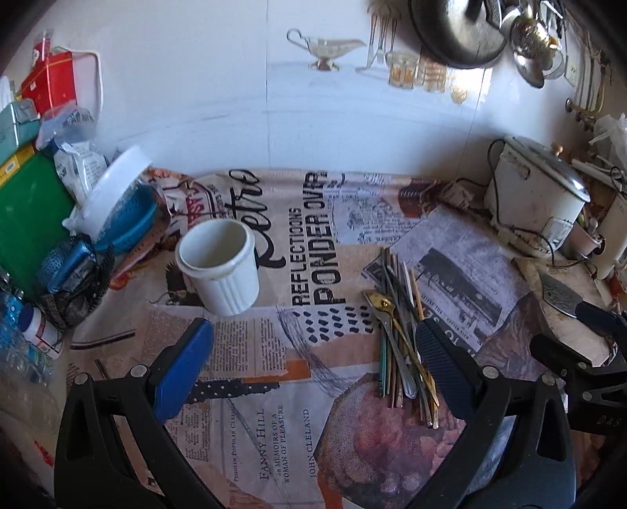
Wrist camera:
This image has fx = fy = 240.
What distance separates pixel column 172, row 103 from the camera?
32.4 cm
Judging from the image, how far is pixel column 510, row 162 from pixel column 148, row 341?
68.1 cm
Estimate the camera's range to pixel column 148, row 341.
24.8 cm
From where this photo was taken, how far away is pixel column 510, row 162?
33.4 cm
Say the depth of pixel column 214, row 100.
34.0 cm
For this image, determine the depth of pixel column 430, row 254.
38.2 cm
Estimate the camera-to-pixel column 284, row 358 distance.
25.7 cm
